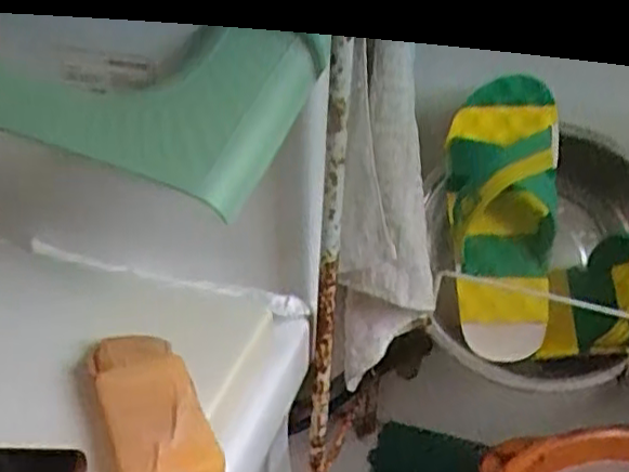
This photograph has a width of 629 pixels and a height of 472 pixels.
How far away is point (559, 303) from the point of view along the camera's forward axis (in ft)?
2.221

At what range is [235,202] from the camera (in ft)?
1.645

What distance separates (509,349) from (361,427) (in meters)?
0.370

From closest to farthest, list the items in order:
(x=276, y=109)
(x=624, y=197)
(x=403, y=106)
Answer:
(x=276, y=109)
(x=403, y=106)
(x=624, y=197)

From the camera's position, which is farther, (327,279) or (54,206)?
(54,206)

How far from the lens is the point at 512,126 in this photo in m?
0.707

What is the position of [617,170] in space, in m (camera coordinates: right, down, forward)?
(0.296, -0.064, 0.715)

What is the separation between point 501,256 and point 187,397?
1.135 feet

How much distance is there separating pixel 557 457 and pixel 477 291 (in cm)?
17.5

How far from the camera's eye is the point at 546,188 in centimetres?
65.9

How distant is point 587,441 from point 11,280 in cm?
56.0

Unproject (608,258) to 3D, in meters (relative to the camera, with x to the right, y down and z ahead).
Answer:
(0.276, 0.021, 0.685)

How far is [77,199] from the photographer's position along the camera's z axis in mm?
621

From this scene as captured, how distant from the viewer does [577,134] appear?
692mm

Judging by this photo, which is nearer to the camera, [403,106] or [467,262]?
[403,106]

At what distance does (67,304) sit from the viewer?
61.9 centimetres

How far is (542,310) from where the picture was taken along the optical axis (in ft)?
2.350

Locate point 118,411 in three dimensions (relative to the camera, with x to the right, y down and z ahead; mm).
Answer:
(-129, 115, 481)

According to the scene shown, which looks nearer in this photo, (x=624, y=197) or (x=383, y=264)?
(x=383, y=264)

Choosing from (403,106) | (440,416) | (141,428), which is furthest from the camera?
(440,416)

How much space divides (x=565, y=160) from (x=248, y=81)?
1.274ft

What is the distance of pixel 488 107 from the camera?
2.286 feet

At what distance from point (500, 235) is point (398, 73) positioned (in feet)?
0.664
